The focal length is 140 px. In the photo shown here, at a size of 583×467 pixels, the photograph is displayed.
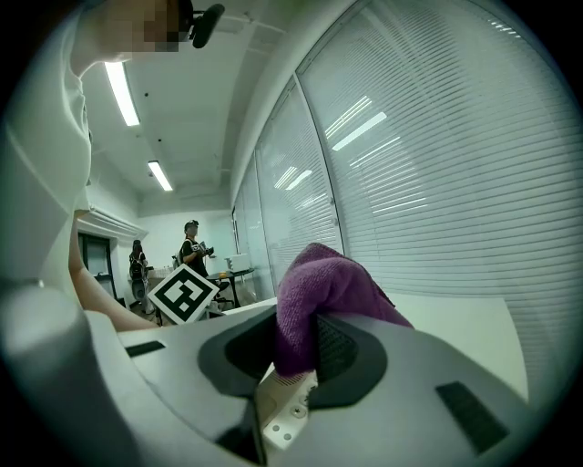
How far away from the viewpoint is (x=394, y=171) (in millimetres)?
408

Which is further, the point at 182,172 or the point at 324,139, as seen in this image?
the point at 182,172

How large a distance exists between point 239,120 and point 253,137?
116.9 centimetres

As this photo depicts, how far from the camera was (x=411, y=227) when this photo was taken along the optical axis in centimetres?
38.9

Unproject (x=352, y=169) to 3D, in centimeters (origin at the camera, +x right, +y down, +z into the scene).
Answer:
(27.2, -30.1, 57.0)

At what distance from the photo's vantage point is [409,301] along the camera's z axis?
0.35m

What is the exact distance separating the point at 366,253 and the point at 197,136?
3.63m

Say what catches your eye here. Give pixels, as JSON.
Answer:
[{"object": "purple cloth", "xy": [328, 287]}]

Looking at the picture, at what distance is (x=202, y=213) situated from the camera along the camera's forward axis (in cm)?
405.5

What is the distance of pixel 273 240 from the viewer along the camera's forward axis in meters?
1.45

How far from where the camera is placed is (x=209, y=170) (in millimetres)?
3480

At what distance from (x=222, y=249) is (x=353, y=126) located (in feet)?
15.47

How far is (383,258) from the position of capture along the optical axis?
19.36 inches

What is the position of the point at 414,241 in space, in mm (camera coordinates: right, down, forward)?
(419, 23, 381)

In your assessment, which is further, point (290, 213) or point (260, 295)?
point (260, 295)

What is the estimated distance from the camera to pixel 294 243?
1073 mm

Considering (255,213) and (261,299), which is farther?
(261,299)

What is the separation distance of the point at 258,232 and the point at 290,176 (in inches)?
41.80
